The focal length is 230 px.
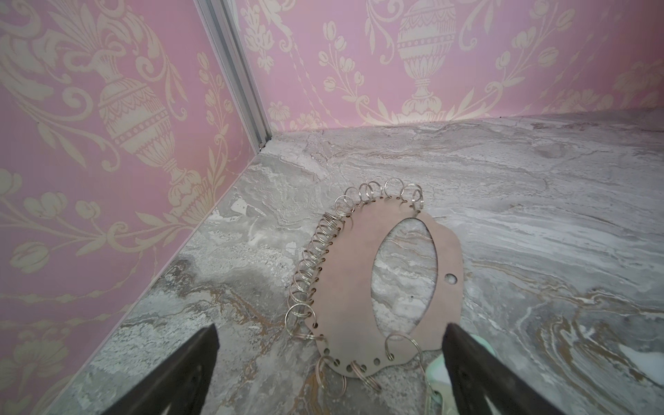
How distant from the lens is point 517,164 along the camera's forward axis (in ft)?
0.895

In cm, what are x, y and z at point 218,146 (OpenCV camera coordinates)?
(-19.6, -9.4, 41.4)

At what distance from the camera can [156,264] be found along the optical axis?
0.313 meters

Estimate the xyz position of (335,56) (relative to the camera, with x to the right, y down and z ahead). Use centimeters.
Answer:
(1.1, -23.2, 39.4)

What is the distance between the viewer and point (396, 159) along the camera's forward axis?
0.326 m

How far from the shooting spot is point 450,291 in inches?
7.14

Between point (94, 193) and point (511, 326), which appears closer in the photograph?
point (511, 326)

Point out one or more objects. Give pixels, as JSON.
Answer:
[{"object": "flat tan crescent keyring", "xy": [345, 283]}]

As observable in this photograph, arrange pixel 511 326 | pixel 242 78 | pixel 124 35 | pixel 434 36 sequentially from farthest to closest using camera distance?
pixel 242 78 → pixel 434 36 → pixel 124 35 → pixel 511 326

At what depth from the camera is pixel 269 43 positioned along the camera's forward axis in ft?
1.331

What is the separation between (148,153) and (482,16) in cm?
47.8

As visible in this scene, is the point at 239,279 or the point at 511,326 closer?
the point at 511,326

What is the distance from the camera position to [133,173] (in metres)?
0.284

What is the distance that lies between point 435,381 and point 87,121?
1.241ft

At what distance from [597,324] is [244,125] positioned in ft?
1.713

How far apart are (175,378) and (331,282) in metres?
0.144

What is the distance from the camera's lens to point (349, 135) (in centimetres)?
40.4

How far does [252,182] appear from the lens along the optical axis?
348 mm
